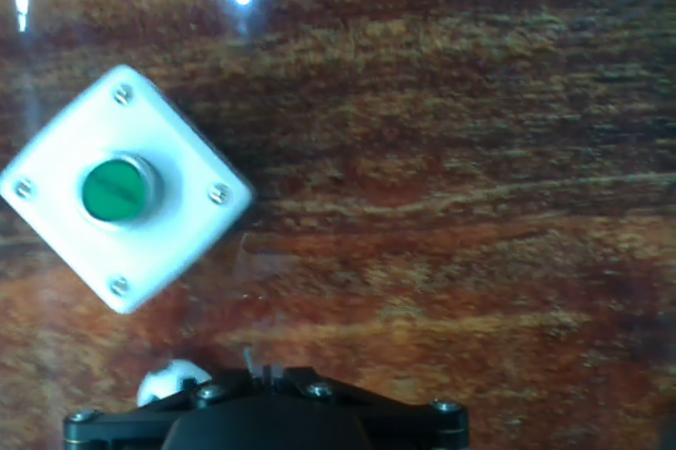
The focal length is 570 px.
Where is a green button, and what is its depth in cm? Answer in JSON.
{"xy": [114, 187], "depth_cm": 20.5}
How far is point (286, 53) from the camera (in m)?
0.28
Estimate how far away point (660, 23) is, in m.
0.28
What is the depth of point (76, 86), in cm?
28.8
